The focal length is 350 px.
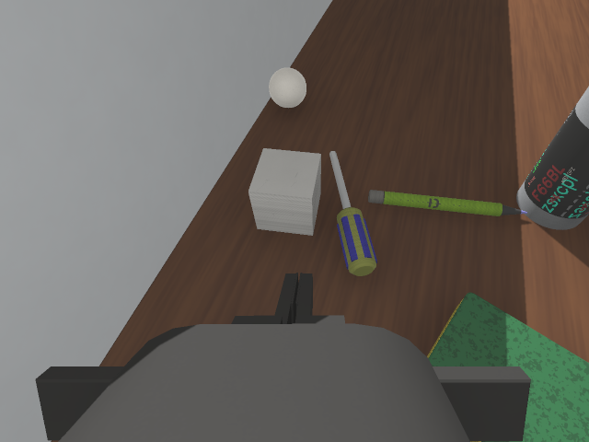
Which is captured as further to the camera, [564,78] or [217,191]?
[564,78]

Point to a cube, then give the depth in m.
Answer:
[286,191], 0.249 m

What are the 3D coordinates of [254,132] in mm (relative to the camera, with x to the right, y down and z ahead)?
(-40, -90, 361)

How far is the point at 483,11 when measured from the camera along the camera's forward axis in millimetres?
502

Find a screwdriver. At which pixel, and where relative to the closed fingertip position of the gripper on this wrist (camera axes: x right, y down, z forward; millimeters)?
[352, 230], offset (40, -23, 93)

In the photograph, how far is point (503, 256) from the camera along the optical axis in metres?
0.26

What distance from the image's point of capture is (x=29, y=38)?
0.40m

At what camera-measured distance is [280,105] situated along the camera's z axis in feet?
1.22

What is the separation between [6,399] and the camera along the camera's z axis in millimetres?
476

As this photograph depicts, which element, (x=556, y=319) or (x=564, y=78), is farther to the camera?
(x=564, y=78)

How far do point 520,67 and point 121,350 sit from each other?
0.50m

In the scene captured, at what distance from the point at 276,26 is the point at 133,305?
816 mm

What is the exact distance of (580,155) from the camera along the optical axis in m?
0.22

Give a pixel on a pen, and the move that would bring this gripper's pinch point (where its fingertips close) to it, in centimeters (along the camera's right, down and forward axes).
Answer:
(441, 203), offset (11.7, -4.4, 11.7)

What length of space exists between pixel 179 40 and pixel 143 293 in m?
0.47

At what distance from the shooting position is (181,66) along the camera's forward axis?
0.65 meters

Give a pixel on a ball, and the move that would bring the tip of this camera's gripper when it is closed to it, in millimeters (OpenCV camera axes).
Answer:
[287,87], offset (-9, -163, 188)

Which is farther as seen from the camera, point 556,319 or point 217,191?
point 217,191

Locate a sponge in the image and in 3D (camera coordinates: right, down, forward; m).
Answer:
[556,377], at (0.143, 0.085, 0.185)

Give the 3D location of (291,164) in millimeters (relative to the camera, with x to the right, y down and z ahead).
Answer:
(-2, -43, 265)

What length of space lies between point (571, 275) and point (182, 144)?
0.65m

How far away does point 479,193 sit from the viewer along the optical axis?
0.974 ft
